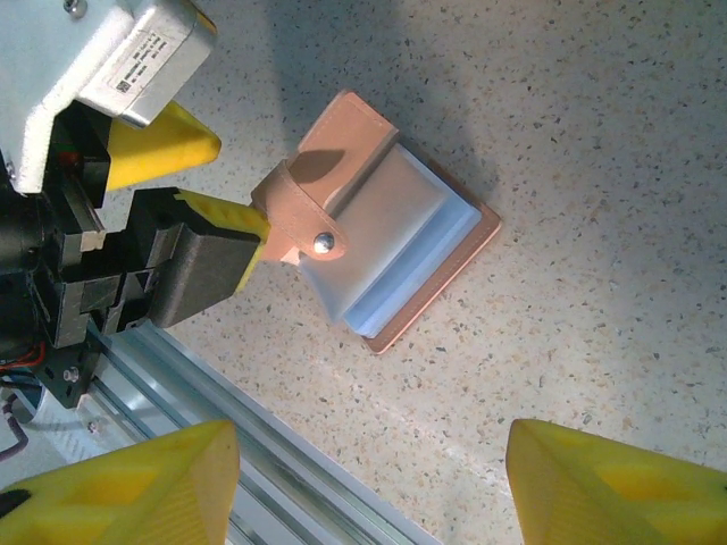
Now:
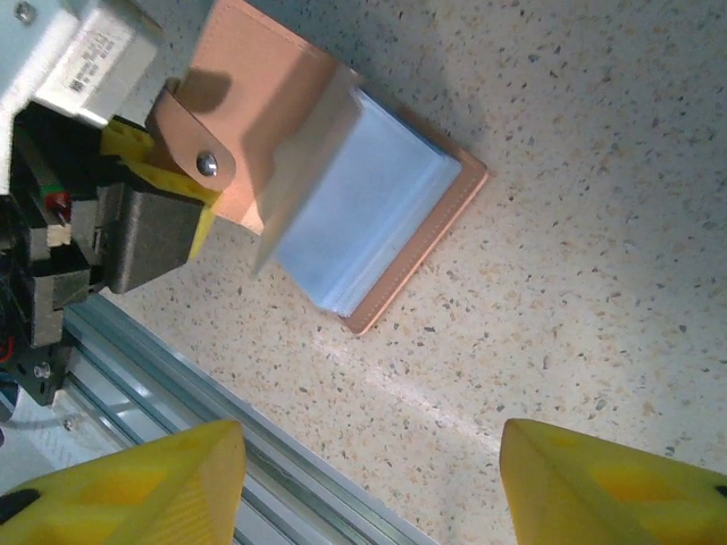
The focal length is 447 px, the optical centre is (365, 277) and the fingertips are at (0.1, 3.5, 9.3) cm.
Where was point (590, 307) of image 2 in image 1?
[579, 335]
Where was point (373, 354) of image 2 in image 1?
[389, 370]
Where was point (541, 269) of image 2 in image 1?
[539, 301]
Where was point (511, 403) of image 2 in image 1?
[511, 416]
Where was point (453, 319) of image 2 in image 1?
[461, 340]
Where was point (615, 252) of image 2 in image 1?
[601, 289]
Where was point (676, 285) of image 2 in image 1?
[651, 319]
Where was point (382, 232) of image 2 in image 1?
[405, 264]
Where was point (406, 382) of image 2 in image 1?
[417, 395]
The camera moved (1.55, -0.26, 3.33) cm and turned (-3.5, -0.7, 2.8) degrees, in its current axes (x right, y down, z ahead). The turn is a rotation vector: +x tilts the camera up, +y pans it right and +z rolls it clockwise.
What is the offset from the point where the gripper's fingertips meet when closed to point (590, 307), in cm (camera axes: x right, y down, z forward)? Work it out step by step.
Match in image 1: (579, 335)
Lens distortion: small
Without the rotation = (579, 335) rotated by (3.5, 0.7, -2.8) degrees = (587, 297)
Parallax in y = 297 - 307 = -10 px
Pixels from centre = 297 - 277 = 20 px
Depth = (focal length × move down - pixels from centre × move ahead) / parallax = (447 × (-0.26) - 20 × 3.33) / (-10) = (-116.22 - 66.6) / (-10) = -182.82 / (-10) = 18.3 cm
Right of the camera = (x - centre x) × depth / focal length = (590 - 365) × 18.3 / 447 = 9.2 cm
Down from the camera = (y - centre y) × depth / focal length = (307 - 277) × 18.3 / 447 = 1.2 cm
From the fingertips = (right, down, depth) - fingertips = (9.2, 1.2, 18.3) - (0.1, 3.5, 9.3) = (9.1, -2.3, 9.0) cm
Between the fingers? no
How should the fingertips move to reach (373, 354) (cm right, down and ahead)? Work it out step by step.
Match in image 1: (389, 370)
Lens distortion: small
Without the rotation = (389, 370) rotated by (3.5, 0.7, -2.8) degrees = (398, 341)
Parallax in x = 398 - 373 = 25 px
Pixels from centre = 398 - 365 = 33 px
Depth = (focal length × move right - pixels from centre × move ahead) / parallax = (447 × 1.55 - 33 × 3.33) / 25 = (692.85 - 109.89) / 25 = 582.96 / 25 = 23.3 cm
Right of the camera = (x - centre x) × depth / focal length = (373 - 365) × 23.3 / 447 = 0.4 cm
Down from the camera = (y - centre y) × depth / focal length = (354 - 277) × 23.3 / 447 = 4.0 cm
From the fingertips = (right, down, depth) - fingertips = (0.4, 4.0, 23.3) - (0.1, 3.5, 9.3) = (0.3, 0.5, 14.0) cm
Between the fingers? no
